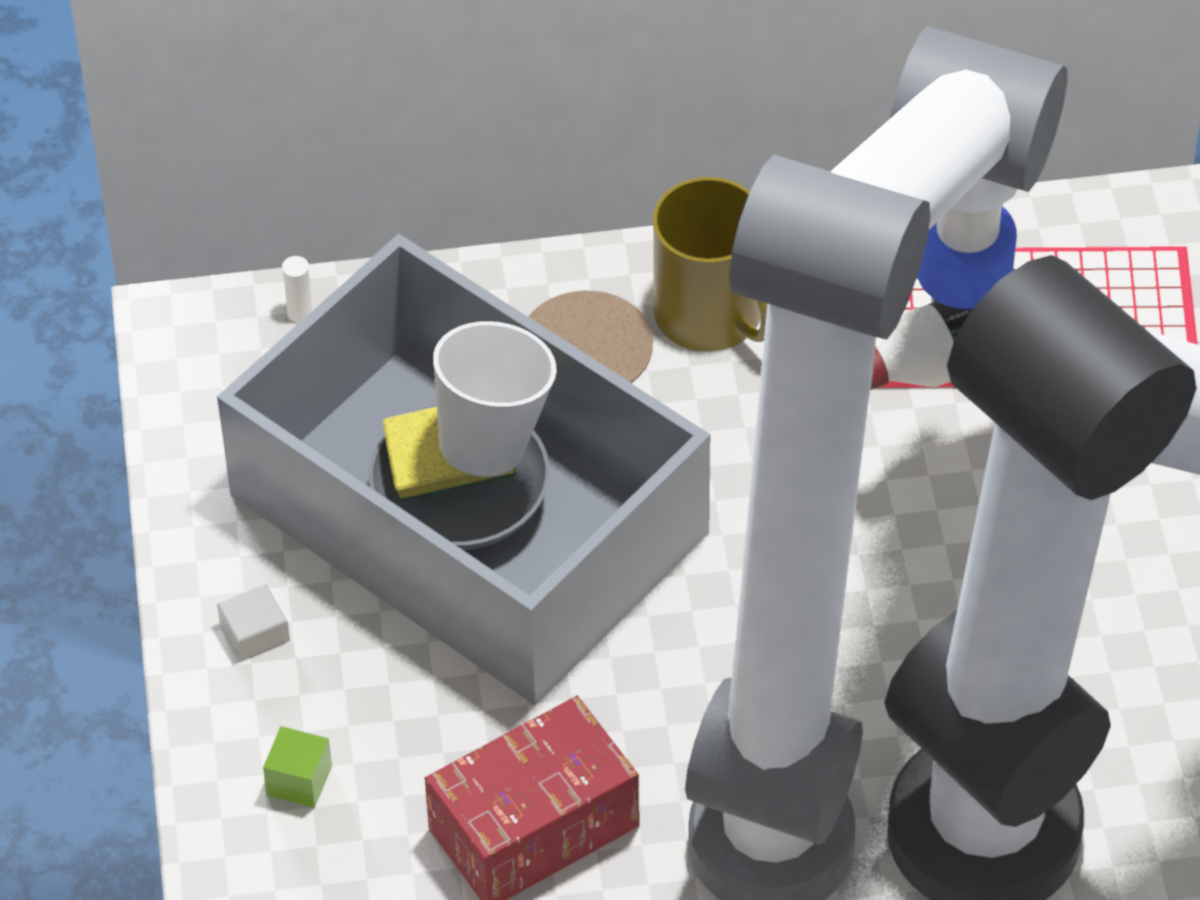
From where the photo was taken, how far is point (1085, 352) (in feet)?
8.319

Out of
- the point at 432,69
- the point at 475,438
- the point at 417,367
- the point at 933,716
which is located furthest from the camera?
the point at 432,69

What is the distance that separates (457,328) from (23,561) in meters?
1.298

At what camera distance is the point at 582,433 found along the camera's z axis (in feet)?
10.318

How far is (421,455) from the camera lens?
10.182 ft

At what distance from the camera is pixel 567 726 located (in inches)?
115.97

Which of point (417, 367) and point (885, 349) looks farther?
point (417, 367)

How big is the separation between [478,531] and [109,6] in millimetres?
583

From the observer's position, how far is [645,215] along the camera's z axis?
3691 millimetres

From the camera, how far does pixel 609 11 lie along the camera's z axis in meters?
3.479

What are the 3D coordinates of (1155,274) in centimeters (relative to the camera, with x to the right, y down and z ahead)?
(42.9, -13.6, 325.9)

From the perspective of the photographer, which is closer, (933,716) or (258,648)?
(933,716)

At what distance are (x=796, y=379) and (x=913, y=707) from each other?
0.342 metres

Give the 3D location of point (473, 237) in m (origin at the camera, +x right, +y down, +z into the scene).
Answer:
(-0.111, -0.186, 3.683)

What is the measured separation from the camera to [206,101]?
11.480 ft

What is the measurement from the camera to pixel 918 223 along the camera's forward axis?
8.285 feet

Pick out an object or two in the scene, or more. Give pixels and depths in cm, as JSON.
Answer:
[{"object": "mug", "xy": [701, 267], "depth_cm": 315.6}, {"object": "box", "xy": [533, 801], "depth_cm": 290.8}]

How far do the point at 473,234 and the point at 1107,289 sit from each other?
66.4 centimetres
